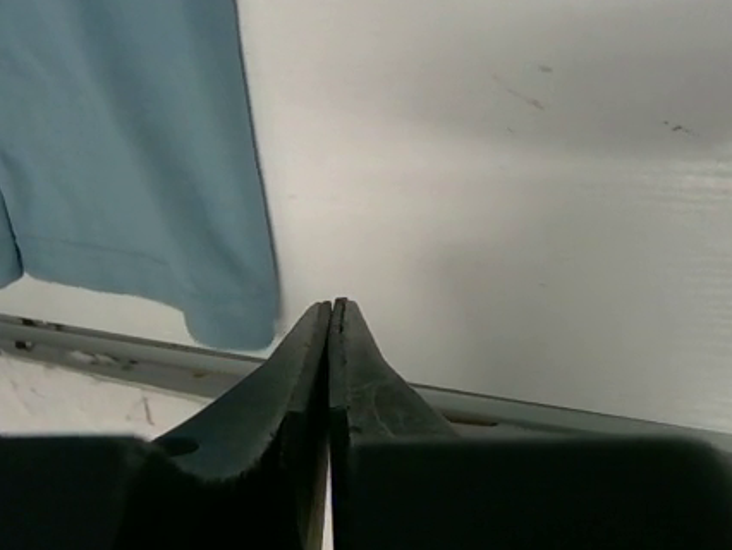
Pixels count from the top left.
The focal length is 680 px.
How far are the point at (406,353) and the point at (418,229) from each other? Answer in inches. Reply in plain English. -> The direct distance between the point at (406,353) and the point at (418,229) works out to 2.0 inches.
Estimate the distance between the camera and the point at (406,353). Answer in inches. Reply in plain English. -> Seen from the camera, the point at (406,353) lies at a depth of 9.6 inches.
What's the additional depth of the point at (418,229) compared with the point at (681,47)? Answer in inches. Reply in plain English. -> The depth of the point at (418,229) minus the depth of the point at (681,47) comes out to 2.4 inches.
